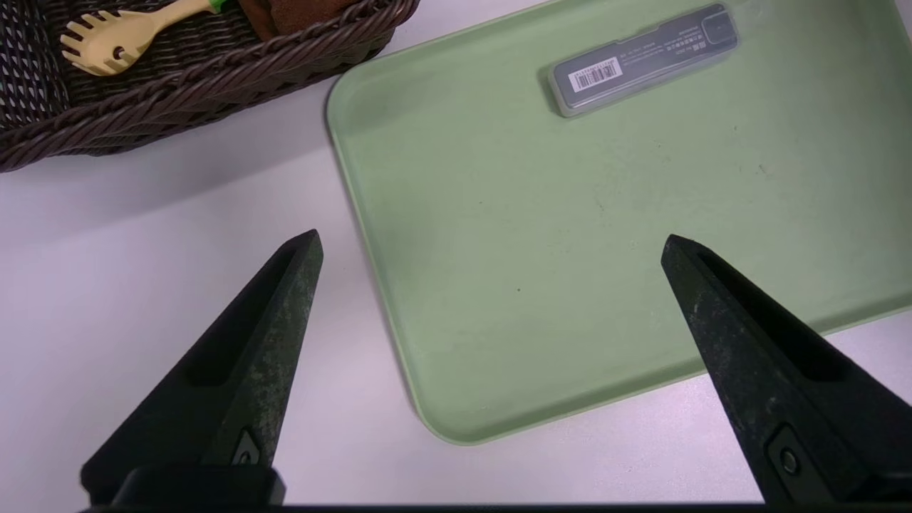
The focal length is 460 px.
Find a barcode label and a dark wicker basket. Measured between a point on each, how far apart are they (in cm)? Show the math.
Barcode label: pixel (600, 72), depth ≈ 30.4 cm
Dark wicker basket: pixel (207, 72), depth ≈ 23.4 cm
Gap in the image plane ≈ 22.5 cm
Depth gap = 30.4 − 23.4 = 7.0 cm
Straight-line distance = √(gap in the image plane² + depth gap²) = √(22.5² + 7.0²) = 23.6 cm
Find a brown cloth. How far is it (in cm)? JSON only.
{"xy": [286, 20], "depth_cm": 26.5}
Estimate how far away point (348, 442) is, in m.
0.314
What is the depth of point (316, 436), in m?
0.316
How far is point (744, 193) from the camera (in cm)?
30.9
